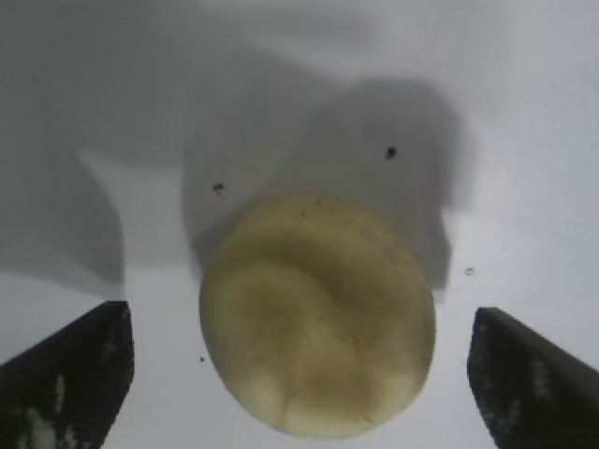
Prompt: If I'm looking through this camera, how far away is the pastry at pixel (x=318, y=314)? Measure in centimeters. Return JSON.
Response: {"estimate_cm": 9.6}

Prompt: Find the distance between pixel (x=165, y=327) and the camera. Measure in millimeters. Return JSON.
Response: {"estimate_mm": 129}

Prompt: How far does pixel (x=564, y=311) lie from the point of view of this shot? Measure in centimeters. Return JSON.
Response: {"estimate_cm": 13.1}

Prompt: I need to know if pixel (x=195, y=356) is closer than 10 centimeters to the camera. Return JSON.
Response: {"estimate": false}

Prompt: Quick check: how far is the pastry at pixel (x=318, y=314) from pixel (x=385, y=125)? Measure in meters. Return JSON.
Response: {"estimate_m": 0.047}

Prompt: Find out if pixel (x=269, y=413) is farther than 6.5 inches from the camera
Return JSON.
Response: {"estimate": false}

